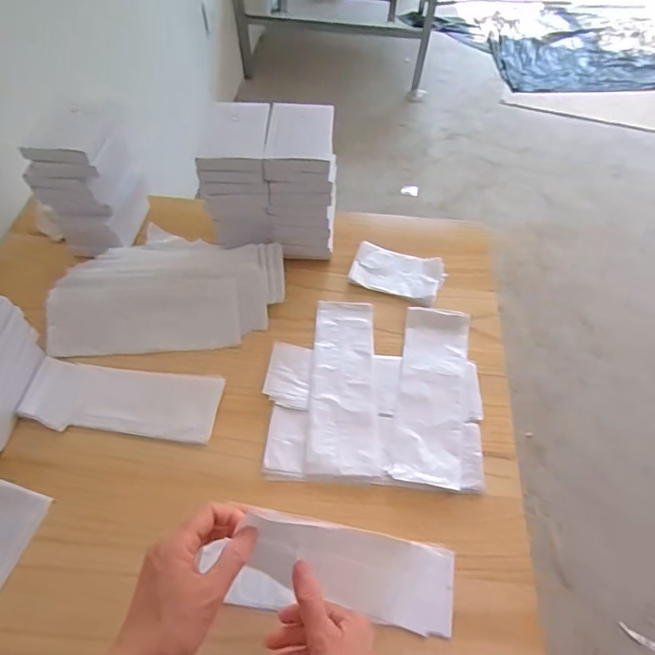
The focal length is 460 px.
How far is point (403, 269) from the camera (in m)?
0.684
